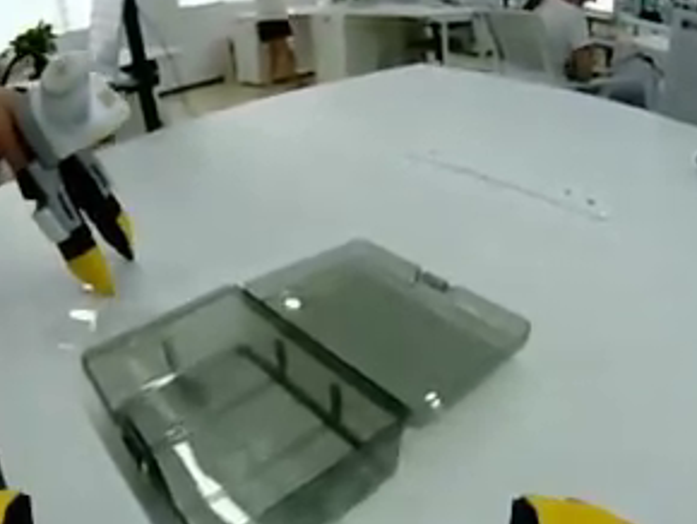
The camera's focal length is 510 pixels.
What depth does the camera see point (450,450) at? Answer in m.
0.268 meters from the camera.

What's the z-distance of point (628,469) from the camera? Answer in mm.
Depth: 242 millimeters.

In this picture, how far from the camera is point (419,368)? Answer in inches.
I'd say 11.4 inches.

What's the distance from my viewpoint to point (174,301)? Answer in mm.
Its depth is about 401 millimeters.

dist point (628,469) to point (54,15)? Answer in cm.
Just about 522.9 centimeters.

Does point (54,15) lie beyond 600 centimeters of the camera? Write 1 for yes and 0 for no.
0

